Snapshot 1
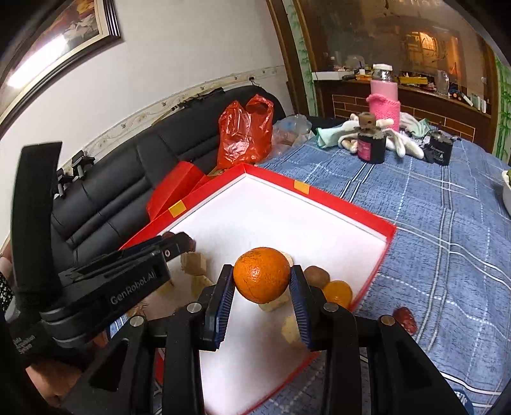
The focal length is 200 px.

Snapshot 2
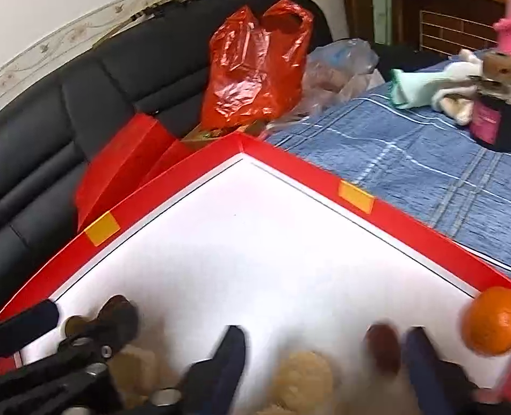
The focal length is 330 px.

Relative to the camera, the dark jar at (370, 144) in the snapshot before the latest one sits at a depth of twenty-nine centimetres.
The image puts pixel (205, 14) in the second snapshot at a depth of one hundred one centimetres.
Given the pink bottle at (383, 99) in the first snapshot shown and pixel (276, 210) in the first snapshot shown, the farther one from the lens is the pink bottle at (383, 99) in the first snapshot shown.
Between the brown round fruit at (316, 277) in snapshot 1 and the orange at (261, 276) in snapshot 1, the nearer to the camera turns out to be the orange.
